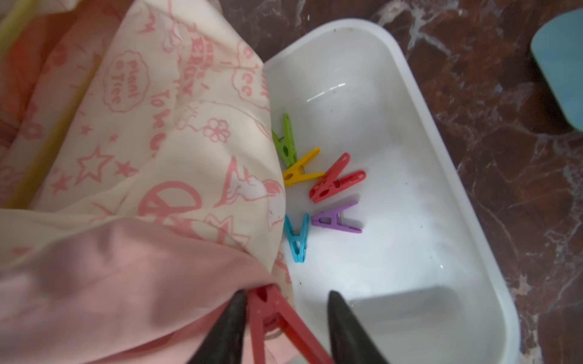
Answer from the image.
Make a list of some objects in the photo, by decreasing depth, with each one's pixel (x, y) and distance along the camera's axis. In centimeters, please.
- green clothespin: [286, 149]; 22.7 cm
- blue clothespin: [297, 243]; 22.1 cm
- yellow clothespin: [293, 175]; 21.9 cm
- purple clothespin: [335, 214]; 20.3 cm
- white plastic tub: [423, 277]; 17.4 cm

